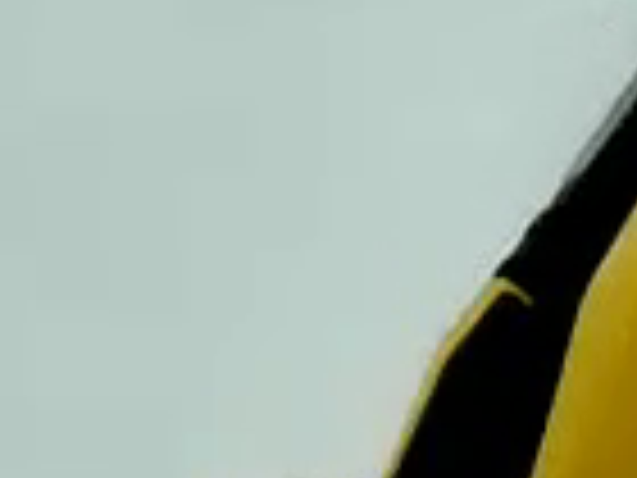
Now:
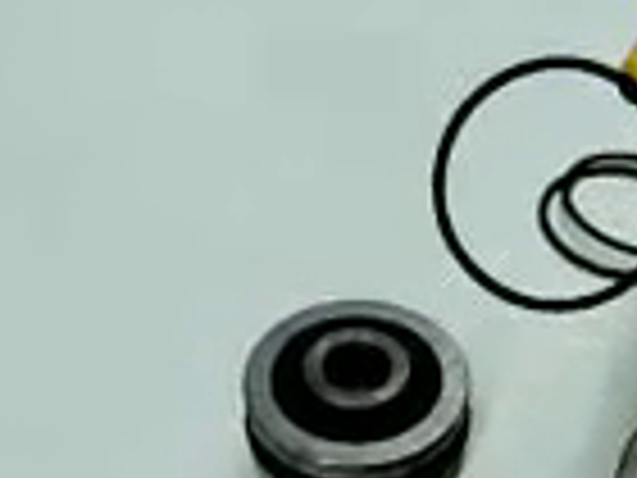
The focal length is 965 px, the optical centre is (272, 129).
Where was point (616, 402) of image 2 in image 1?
out of view
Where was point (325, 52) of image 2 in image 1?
[237, 107]
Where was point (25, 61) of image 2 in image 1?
out of view
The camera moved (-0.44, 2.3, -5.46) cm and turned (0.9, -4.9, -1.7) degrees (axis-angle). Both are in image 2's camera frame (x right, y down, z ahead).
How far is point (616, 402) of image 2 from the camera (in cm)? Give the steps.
Match in image 1: out of view, so can't triangulate
Depth ≈ 18.5 cm
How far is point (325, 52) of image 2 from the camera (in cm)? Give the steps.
Match in image 1: (237, 107)
Lens distortion: small
Corrected for the turn = (237, 107) rotated by (-0.9, 4.9, 1.7) degrees = (320, 122)
Shift in y = 122 − 52 = 70 px
Pixels from centre = 122 − 129 = -7 px
Depth = (focal length × move down − pixels from centre × move ahead) ÷ shift = (965 × 2.3 − (-7) × (-5.46)) ÷ 70 = (2219.5 − 38.22) ÷ 70 = 2181.28 ÷ 70 = 31.2 cm
